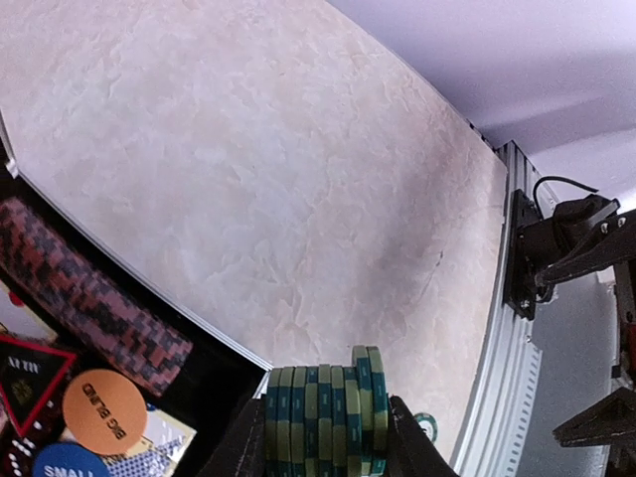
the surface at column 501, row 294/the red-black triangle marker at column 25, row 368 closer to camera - the red-black triangle marker at column 25, row 368
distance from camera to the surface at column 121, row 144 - 22.4 centimeters
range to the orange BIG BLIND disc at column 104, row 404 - 14.9 centimeters
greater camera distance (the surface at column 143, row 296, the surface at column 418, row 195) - the surface at column 418, row 195
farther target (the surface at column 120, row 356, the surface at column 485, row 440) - the surface at column 485, row 440
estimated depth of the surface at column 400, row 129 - 38.4 centimeters
